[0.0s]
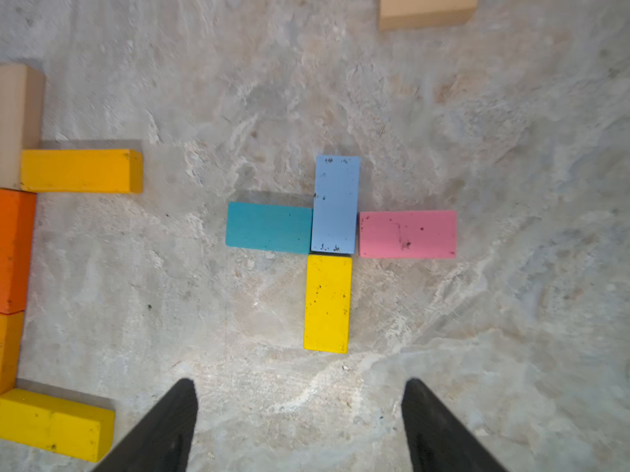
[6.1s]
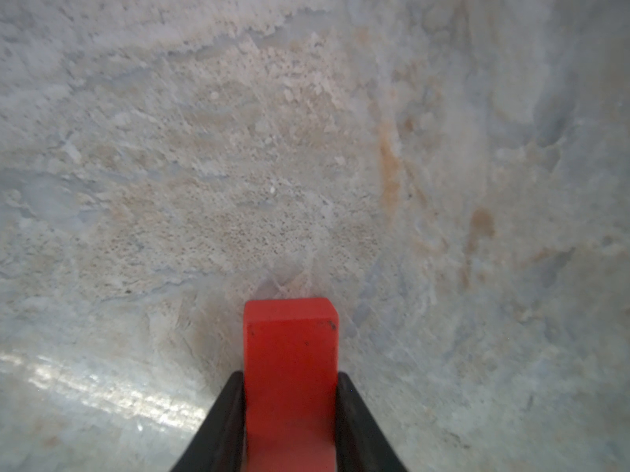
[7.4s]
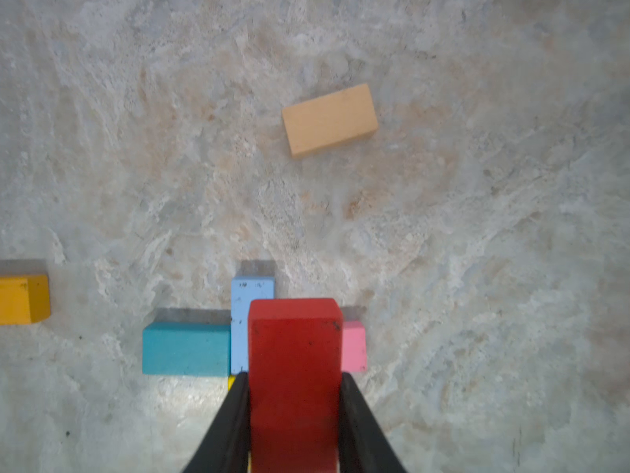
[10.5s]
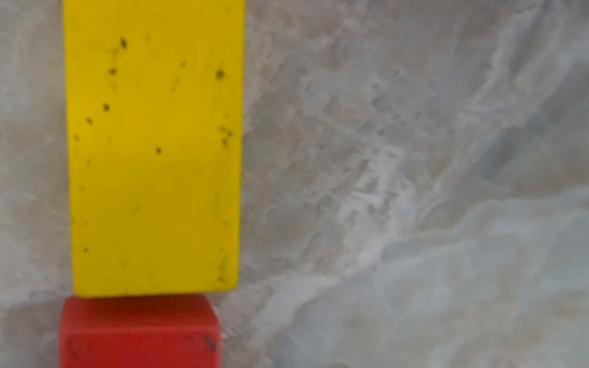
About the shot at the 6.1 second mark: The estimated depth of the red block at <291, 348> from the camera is 8.0 centimeters.
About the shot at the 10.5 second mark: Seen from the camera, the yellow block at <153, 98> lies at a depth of 7.2 centimeters.
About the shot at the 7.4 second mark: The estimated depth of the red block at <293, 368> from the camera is 8.1 centimeters.
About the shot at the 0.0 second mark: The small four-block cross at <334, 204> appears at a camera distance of 19.4 centimeters.
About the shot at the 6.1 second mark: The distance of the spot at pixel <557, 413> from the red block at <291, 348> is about 13.7 centimeters.
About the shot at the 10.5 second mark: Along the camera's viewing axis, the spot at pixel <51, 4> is 7.5 centimeters out.
